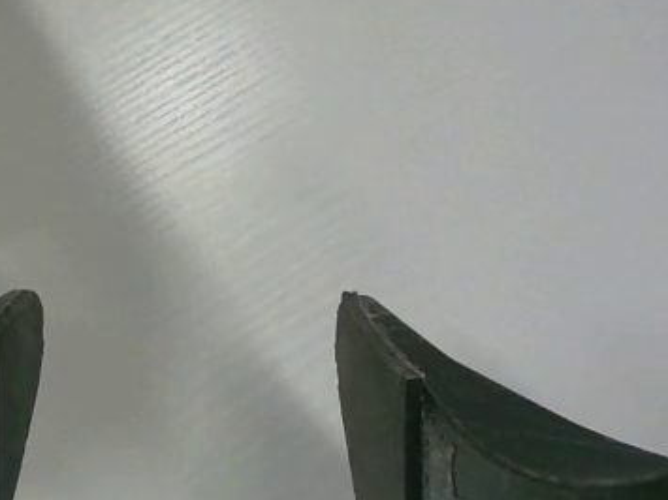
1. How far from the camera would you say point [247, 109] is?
Approx. 25.5 centimetres
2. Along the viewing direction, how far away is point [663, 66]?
Approx. 28.3 centimetres
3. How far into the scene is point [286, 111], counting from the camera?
Approx. 25.7 centimetres
